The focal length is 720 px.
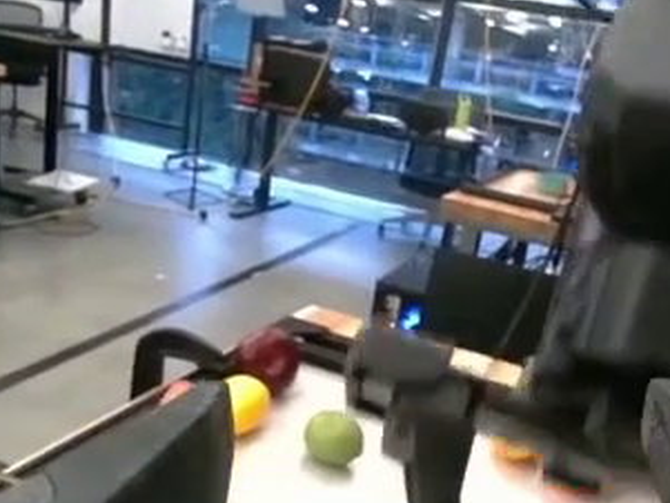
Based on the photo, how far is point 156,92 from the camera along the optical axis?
5014 millimetres

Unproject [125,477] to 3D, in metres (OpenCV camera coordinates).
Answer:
(-0.021, 0.023, 0.073)

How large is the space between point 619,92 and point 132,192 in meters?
4.651

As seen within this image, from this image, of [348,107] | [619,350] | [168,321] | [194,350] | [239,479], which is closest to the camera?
[619,350]

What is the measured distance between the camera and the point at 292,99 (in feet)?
13.123

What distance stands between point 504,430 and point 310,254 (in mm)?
3692

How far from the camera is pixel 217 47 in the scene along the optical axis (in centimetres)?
479.8

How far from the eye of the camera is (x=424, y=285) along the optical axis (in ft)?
7.237

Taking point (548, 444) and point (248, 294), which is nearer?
point (548, 444)

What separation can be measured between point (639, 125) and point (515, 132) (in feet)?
14.292

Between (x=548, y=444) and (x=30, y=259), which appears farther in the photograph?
(x=30, y=259)

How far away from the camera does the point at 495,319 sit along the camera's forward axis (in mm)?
1840

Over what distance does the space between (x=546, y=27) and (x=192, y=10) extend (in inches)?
88.06

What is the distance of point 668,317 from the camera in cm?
21.5

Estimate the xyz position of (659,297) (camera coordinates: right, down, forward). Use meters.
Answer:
(0.100, 0.014, 0.216)

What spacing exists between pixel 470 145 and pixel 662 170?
155.12 inches

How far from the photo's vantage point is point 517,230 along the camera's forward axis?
1.920 m

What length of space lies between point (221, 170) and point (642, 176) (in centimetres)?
482.1

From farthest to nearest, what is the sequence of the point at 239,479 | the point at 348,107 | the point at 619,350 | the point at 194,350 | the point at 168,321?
1. the point at 348,107
2. the point at 168,321
3. the point at 194,350
4. the point at 239,479
5. the point at 619,350

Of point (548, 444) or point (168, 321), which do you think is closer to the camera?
point (548, 444)

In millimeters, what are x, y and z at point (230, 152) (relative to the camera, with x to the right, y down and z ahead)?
(-692, -658, 4917)

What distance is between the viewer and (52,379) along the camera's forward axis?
228.3cm

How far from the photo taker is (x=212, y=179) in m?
4.949
